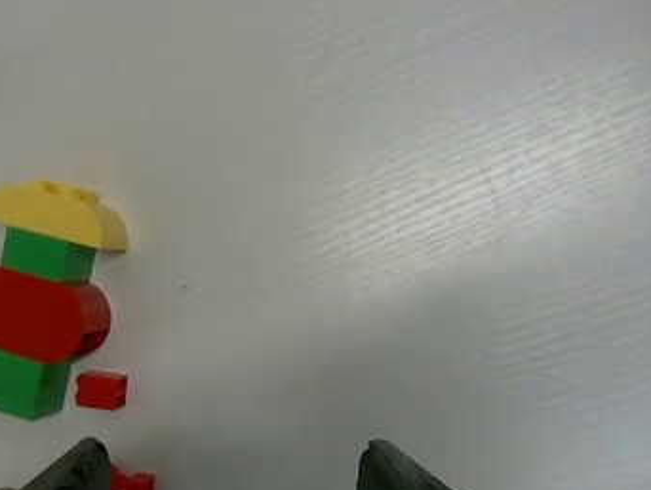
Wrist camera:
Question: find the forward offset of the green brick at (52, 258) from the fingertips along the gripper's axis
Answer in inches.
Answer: 6.5 inches.

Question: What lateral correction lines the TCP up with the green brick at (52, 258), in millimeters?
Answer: Left by 80 millimeters.

